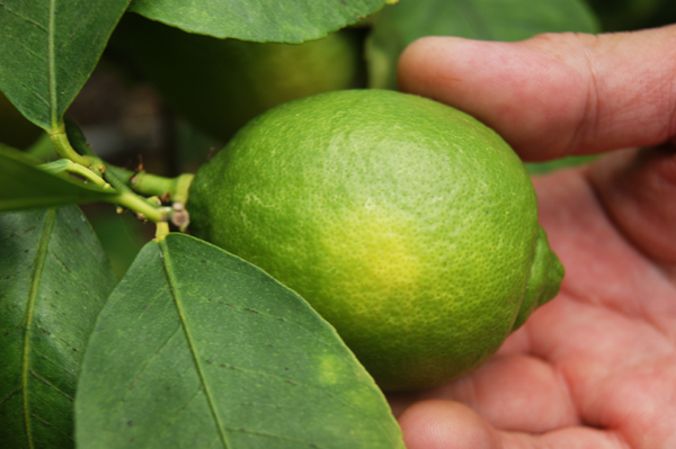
* **the green lemon near (384, 225) grip opening:** 4.9 cm
* **depth reading for the green lemon near (384, 225):** 13.0 cm
